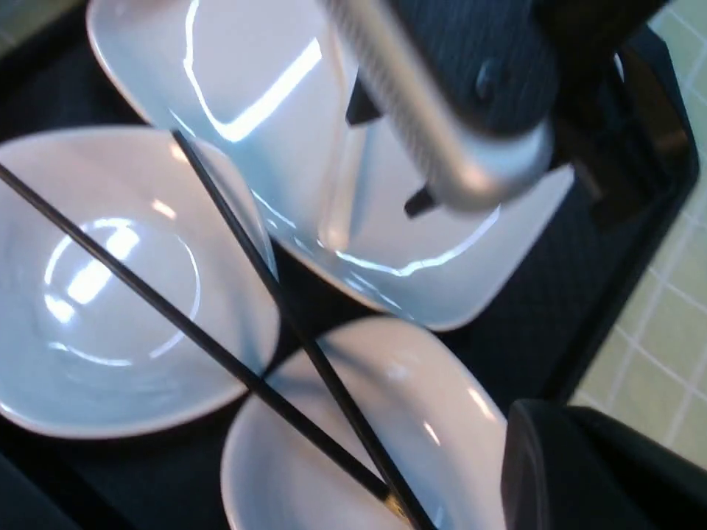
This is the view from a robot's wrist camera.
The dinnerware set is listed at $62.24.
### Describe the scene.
Three shiny white dishes sit on a black tray, with two thin dark sticks that look like chopsticks lying across two of them. Part of a gripper reaches in from above, and a pale green surface with a grid of lines shows beyond the tray.

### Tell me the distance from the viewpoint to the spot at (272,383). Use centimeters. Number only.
27.6

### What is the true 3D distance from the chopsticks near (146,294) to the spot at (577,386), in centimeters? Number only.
21.9

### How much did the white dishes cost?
I can't tell what the dishes cost from the photo.

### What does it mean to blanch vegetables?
Boil briefly, then chill in ice water.

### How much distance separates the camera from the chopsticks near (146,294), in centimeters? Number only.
27.4

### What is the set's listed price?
The set is listed at $62.24.

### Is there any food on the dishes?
No, I don't see any food on the dishes.

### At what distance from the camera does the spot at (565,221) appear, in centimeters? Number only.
37.8

